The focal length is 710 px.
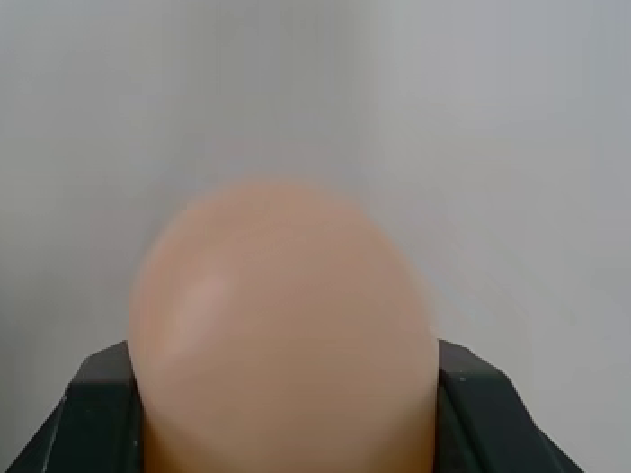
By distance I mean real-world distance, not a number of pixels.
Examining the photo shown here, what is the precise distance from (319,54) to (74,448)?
4.84 inches

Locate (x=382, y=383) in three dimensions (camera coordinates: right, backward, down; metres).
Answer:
(0.007, -0.071, 0.015)

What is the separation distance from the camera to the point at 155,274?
0.075m

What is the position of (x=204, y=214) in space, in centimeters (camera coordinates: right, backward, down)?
(-1.2, -7.8, -0.2)

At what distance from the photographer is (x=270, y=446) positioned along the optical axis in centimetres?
6.8

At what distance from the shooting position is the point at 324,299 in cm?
7.2

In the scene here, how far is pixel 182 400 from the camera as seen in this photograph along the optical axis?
2.68 inches

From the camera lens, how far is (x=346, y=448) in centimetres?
6.9

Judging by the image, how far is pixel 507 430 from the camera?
0.068 m

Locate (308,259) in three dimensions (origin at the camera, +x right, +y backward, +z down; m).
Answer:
(-0.001, -0.073, 0.002)

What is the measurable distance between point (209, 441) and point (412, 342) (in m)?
0.023

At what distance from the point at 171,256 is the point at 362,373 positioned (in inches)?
0.92

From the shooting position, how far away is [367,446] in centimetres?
7.0

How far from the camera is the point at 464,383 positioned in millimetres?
73

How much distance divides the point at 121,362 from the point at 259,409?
1.8 cm

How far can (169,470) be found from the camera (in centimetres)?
6.9

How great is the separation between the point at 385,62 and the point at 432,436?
0.110 metres
